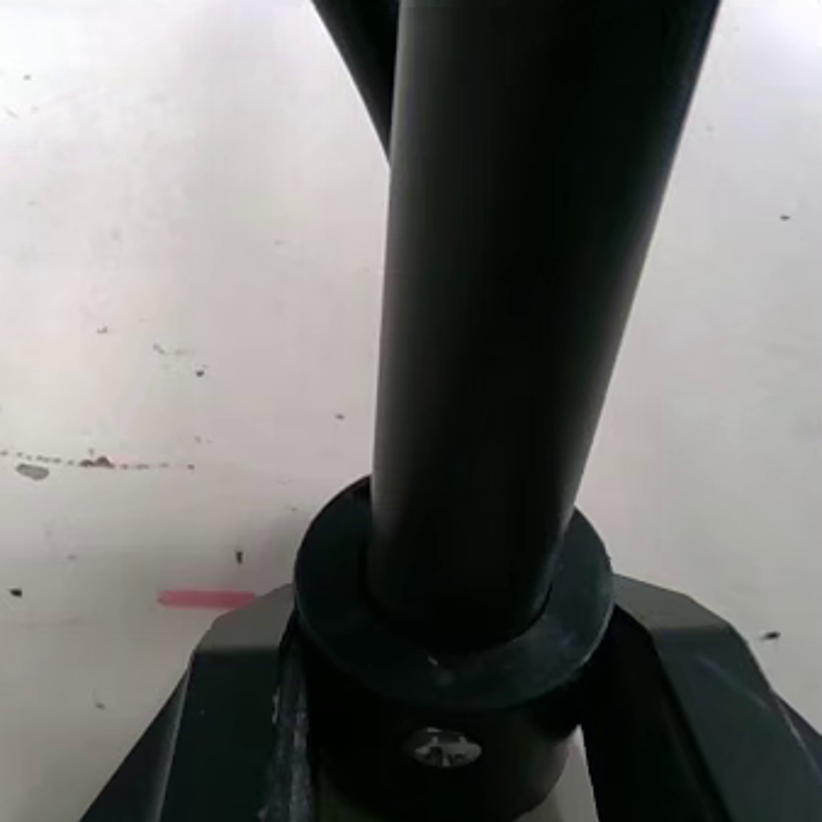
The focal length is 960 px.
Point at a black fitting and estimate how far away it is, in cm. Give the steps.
Position in the image: (434, 738)
Edges: (309, 643), (571, 681)
Apparent size = sqrt((571 - 309)^2 + (681 - 643)^2) = 265 px
Real size ≈ 2.1 cm
Depth = focal length * real size / apparent size = 960 * 2.1 / 265 = 7.6 cm
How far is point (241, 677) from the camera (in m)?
0.072
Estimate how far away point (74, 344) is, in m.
0.140
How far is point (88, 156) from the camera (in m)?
0.170
